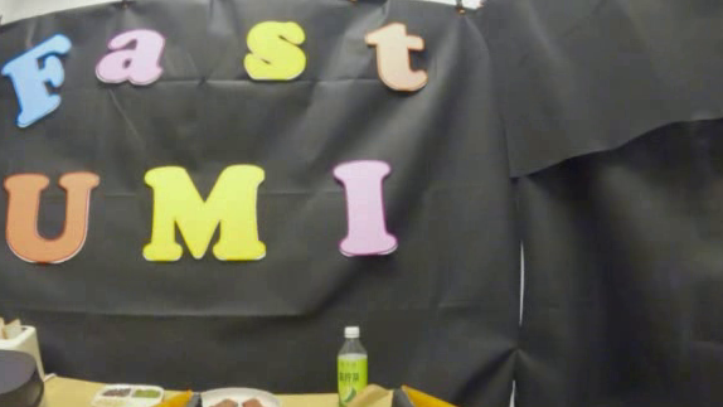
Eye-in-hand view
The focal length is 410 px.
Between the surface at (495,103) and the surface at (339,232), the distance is 0.72m.
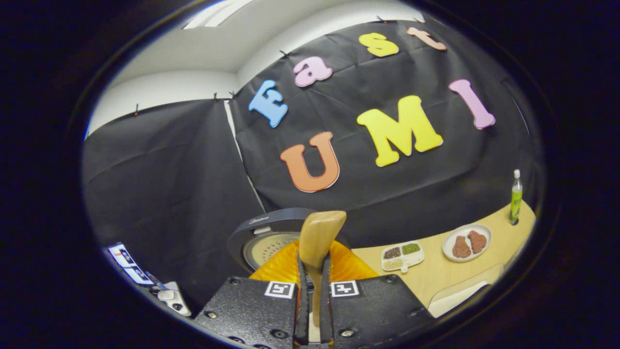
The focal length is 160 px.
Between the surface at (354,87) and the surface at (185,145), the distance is 1.10m.
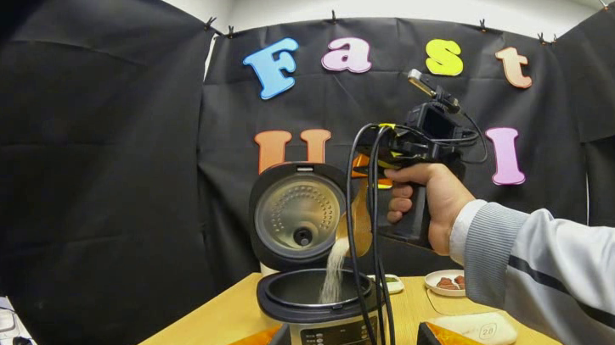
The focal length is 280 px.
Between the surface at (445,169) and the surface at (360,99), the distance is 0.99m.
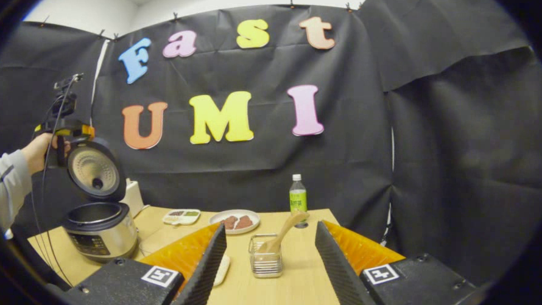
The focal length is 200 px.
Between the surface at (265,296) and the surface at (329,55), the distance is 1.27m.
